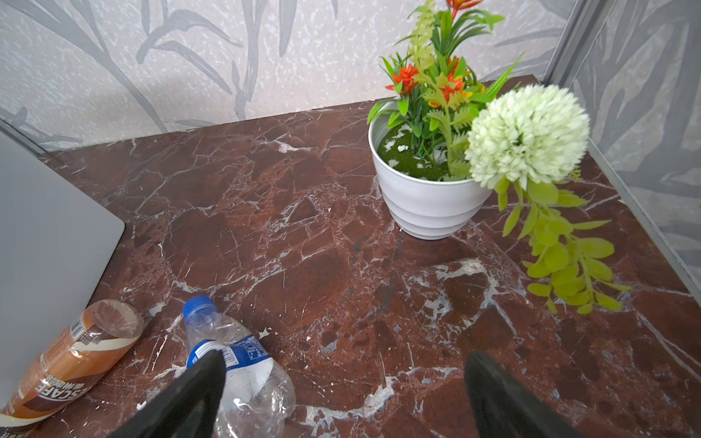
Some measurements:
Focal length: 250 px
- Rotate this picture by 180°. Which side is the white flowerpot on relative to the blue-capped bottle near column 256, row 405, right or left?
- Left.
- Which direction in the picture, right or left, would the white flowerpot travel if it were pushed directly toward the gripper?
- Left.
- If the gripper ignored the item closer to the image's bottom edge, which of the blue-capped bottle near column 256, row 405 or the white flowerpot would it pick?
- The white flowerpot.
